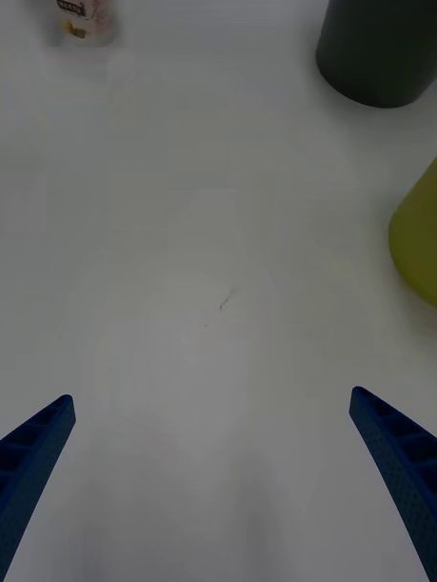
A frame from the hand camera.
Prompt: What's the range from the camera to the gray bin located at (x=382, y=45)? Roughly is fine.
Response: About 42 centimeters

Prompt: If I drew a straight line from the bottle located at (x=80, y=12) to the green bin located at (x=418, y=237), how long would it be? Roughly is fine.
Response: About 44 centimeters

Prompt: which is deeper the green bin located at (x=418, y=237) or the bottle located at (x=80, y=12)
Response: The bottle

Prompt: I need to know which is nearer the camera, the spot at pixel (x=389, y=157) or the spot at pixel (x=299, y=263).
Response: The spot at pixel (x=299, y=263)

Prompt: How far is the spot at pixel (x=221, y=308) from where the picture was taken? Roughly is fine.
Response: About 36 centimeters

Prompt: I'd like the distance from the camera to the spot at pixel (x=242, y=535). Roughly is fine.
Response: About 28 centimeters

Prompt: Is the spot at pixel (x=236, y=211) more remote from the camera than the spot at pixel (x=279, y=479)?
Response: Yes

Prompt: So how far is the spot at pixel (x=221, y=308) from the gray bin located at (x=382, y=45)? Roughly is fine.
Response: About 35 centimeters

